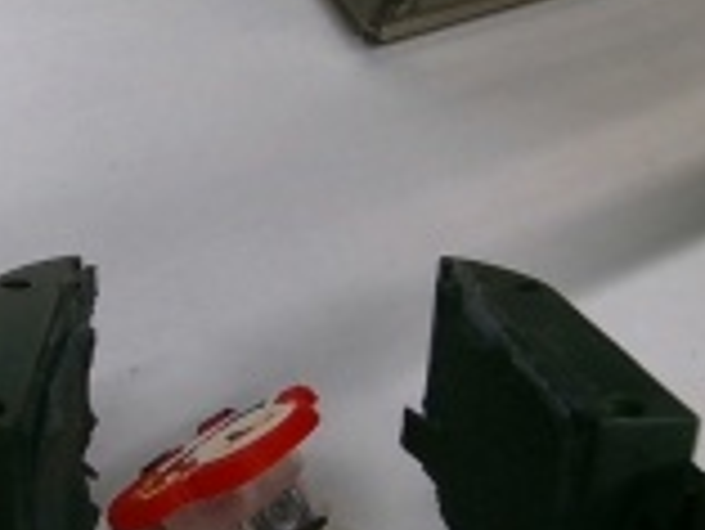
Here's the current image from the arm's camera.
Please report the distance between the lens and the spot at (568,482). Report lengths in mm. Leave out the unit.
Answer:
66
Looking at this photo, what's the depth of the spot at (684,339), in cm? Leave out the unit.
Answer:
14.8
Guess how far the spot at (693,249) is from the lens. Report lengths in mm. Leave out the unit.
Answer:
158
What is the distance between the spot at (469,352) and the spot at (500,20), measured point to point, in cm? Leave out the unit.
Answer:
9.9
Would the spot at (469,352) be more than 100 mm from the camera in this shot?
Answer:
nope
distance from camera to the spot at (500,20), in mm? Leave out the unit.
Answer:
169
